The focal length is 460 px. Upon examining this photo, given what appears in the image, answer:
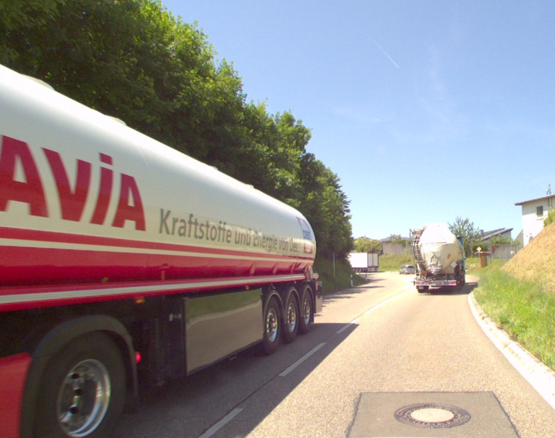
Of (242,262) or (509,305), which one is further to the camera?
(509,305)

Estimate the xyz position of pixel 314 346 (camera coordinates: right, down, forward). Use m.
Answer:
(0.76, 2.42, 8.74)

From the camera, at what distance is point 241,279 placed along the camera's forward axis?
731 centimetres

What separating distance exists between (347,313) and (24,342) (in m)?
11.7

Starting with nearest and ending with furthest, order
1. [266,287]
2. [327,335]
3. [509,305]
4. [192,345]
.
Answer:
[192,345]
[266,287]
[327,335]
[509,305]

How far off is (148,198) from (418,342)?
19.3 ft

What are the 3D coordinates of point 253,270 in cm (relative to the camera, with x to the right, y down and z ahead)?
(-33, 91, 835)

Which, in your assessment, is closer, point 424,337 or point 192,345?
point 192,345

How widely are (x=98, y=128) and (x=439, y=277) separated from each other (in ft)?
70.0

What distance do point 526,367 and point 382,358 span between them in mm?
2297

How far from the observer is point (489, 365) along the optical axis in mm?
6193

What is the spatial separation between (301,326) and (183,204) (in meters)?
5.40

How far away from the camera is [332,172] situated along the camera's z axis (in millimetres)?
58575

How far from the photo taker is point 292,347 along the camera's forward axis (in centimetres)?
887

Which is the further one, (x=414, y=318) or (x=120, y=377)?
(x=414, y=318)

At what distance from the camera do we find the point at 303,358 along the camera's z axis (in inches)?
302

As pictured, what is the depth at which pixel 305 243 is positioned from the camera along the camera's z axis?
1124 cm

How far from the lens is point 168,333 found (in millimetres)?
5870

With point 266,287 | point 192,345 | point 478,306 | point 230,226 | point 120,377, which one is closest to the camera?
point 120,377

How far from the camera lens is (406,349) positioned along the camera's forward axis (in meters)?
7.92

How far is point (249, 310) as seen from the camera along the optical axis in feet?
24.0

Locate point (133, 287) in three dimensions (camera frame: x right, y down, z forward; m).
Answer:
(-1.31, 0.67, 4.84)

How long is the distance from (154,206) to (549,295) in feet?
31.3
